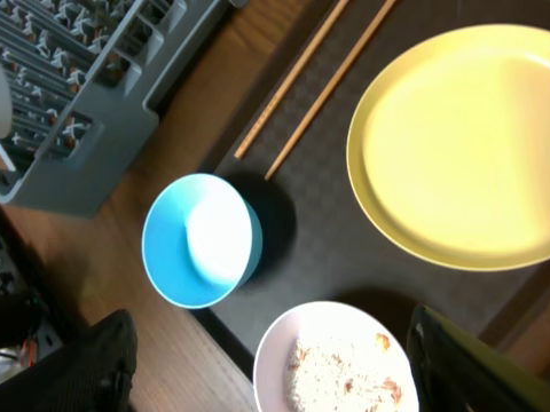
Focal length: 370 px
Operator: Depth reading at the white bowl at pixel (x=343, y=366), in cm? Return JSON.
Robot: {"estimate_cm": 30}
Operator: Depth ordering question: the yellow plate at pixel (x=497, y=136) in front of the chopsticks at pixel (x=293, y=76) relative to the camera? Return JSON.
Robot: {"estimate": true}
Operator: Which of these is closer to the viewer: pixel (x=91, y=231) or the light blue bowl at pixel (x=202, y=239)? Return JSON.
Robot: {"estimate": "light blue bowl at pixel (x=202, y=239)"}
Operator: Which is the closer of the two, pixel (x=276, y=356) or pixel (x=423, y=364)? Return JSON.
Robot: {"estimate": "pixel (x=423, y=364)"}
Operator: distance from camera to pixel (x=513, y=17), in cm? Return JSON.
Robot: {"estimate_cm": 29}
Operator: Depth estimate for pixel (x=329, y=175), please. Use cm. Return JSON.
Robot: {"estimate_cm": 34}
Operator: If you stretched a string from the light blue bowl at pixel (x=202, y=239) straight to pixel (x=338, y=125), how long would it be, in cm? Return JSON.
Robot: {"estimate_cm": 17}
